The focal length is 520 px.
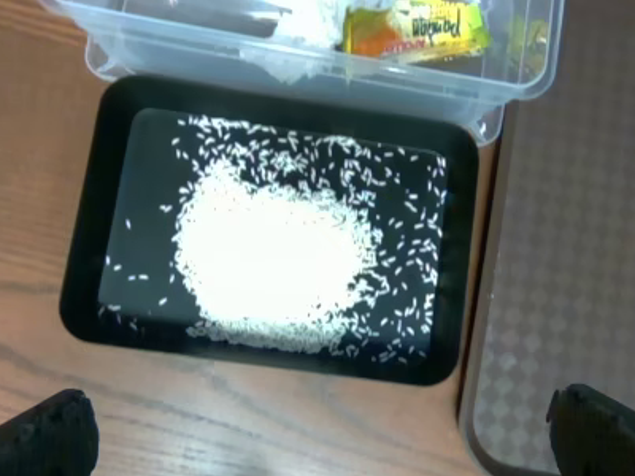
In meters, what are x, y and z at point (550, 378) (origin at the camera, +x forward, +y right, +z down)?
(0.390, 0.177, 0.107)

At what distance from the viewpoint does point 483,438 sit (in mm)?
382

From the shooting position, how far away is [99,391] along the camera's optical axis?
37.3 cm

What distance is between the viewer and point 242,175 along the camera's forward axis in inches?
15.60

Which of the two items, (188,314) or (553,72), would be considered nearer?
(553,72)

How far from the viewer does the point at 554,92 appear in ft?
1.376

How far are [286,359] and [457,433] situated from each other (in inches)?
5.51

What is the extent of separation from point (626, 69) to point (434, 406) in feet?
1.053

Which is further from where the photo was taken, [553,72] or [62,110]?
[62,110]

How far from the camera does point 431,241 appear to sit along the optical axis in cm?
39.7

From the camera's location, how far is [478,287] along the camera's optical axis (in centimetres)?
39.7

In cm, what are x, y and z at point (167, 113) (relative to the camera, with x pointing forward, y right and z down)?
(39.9, -11.6, -9.7)

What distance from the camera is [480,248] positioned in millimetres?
401

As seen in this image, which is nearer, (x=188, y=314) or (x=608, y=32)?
(x=188, y=314)

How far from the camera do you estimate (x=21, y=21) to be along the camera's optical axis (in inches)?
15.98

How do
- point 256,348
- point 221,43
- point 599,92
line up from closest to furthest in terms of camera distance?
1. point 221,43
2. point 256,348
3. point 599,92

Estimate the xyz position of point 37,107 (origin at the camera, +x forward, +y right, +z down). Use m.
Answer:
(0.397, -0.218, -0.102)

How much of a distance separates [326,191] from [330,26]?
0.394ft

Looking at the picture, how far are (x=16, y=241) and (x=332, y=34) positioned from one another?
0.915 feet

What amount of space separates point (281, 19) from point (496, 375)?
1.033 ft

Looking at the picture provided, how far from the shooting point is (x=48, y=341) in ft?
1.232

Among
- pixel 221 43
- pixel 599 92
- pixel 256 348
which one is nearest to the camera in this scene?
pixel 221 43

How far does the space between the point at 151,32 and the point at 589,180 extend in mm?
345
